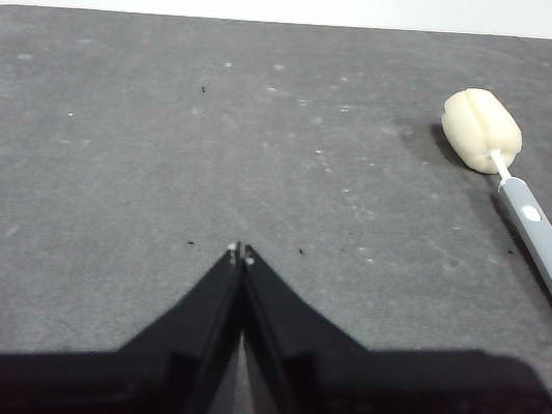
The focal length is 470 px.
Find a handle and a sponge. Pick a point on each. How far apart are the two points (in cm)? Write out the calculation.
Handle: pixel (538, 233), depth ≈ 31.4 cm
Sponge: pixel (477, 124), depth ≈ 39.3 cm
Difference across the image ≈ 7.9 cm
Depth difference = 39.3 − 31.4 = 7.9 cm
Total distance = √(difference across the image² + depth difference²) = √(7.9² + 7.9²) = 11.2 cm
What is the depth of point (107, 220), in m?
0.32
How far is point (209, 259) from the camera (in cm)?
29.3
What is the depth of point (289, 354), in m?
0.08
